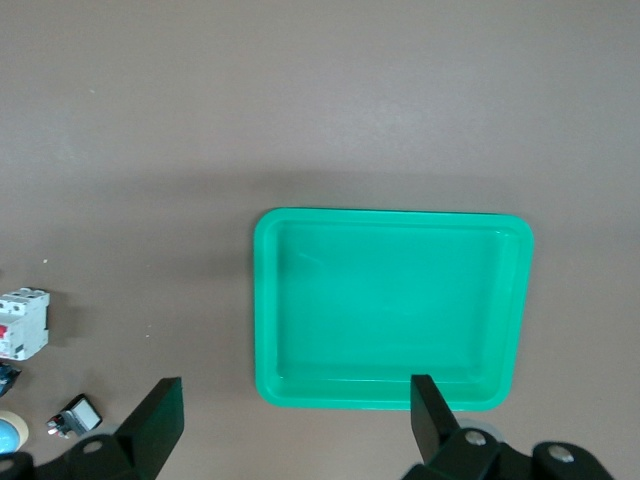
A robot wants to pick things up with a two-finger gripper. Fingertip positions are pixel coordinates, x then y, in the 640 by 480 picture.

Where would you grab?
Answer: [[61, 391], [91, 433]]

